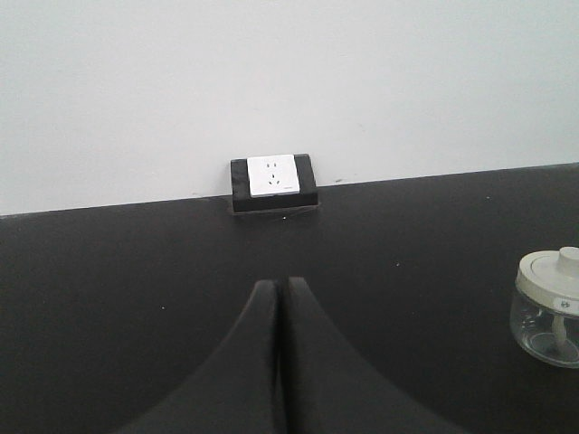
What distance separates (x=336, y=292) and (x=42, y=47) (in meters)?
0.588

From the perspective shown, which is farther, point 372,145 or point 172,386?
point 372,145

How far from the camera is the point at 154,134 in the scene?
0.775m

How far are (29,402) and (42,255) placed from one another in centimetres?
30.2

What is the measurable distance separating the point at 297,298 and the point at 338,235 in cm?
55.3

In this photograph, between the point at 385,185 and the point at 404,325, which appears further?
the point at 385,185

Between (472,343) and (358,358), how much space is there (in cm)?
40.0

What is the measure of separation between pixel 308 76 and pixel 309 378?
2.406ft

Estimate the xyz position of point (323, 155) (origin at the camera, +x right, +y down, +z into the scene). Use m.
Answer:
(0.084, -0.078, 0.823)

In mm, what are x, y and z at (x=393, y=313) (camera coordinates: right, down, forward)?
(123, 123, 473)

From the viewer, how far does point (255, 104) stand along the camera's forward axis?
2.540ft

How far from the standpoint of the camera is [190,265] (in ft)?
1.947

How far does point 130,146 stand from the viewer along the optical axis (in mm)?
778

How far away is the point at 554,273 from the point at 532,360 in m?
0.083

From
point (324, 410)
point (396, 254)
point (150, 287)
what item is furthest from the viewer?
point (396, 254)

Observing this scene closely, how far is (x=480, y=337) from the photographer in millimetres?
429

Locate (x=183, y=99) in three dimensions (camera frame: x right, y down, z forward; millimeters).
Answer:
(-161, -165, 758)

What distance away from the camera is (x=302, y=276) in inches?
21.69

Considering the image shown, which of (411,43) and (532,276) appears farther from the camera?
(411,43)

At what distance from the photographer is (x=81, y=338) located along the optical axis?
46.5 cm

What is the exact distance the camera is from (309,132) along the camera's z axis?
803 millimetres

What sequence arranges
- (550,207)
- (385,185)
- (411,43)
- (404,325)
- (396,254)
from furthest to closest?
(385,185), (411,43), (550,207), (396,254), (404,325)

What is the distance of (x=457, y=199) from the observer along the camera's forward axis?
2.441ft
